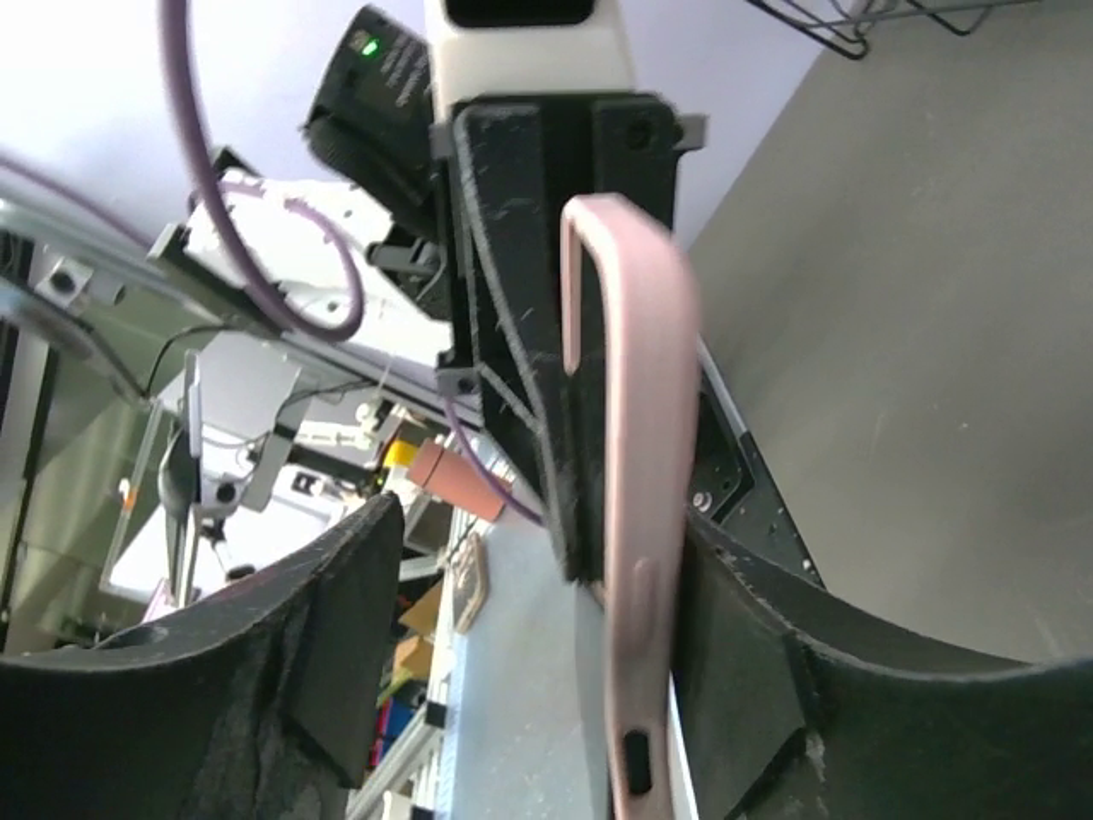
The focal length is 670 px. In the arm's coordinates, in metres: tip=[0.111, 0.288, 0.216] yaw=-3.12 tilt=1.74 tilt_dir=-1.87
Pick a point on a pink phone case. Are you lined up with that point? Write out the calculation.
Pink phone case: pixel (646, 281)
Spot straight below the gripper: (598, 537)
Error right in the image ≈ 0.062 m
Error up in the image ≈ -0.031 m, after correcting for the viewing angle (in raw pixels, the point is above the landing spot)
Image right, in the arm's axes = (cos(yaw), sin(yaw)) = (cos(-3.12), sin(-3.12)) = (-1.000, -0.022)
Image up, in the arm's axes = (-sin(yaw), cos(yaw)) = (0.022, -1.000)
Move = error right × image right + error up × image up = 0.062 × (-1.000, -0.022) + (-0.031) × (0.022, -1.000) = (-0.063, 0.030) m
Target = tip + move = (0.111, 0.288) + (-0.063, 0.030) = (0.048, 0.318) m
Distance to move = √((-0.063)² + 0.030²) = 0.070 m
Lined up (within 0.02 m)? 0.070 ≥ 0.02, so no
